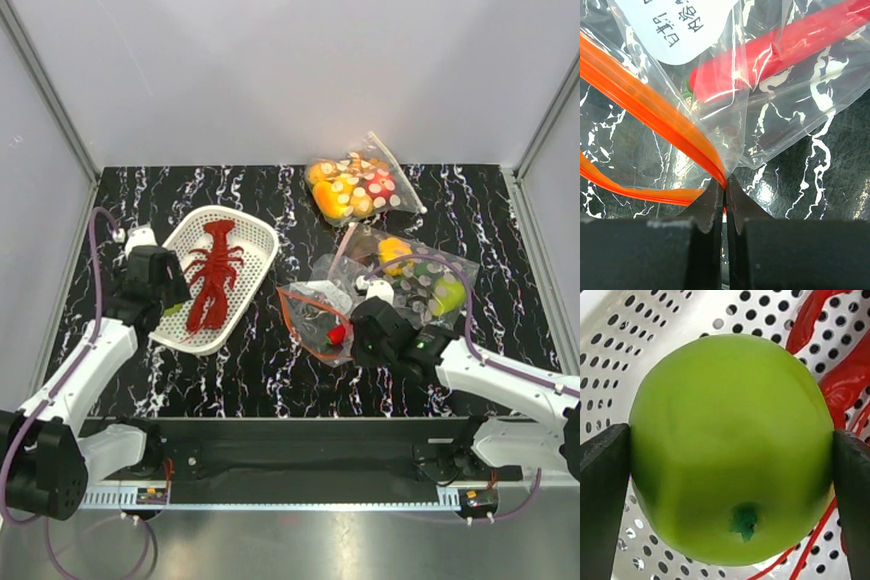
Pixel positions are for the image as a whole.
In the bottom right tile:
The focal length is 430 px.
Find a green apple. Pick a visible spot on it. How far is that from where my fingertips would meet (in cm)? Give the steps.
Where the fingertips would meet: at (733, 443), depth ≈ 14.9 cm
Green apple: at (732, 447), depth ≈ 11.9 cm
Ahead = object depth - fingertip depth = 11.9 - 14.9 = -3.0 cm
Right of the fingertips ≈ 0.0 cm
Down from the fingertips ≈ -0.3 cm
Total distance = √(ahead² + right² + down²) = √((-3.0)² + 0.0² + (-0.3)²) = 3.0 cm
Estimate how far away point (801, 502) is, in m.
0.129
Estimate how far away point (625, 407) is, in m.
0.259
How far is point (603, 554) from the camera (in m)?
0.118
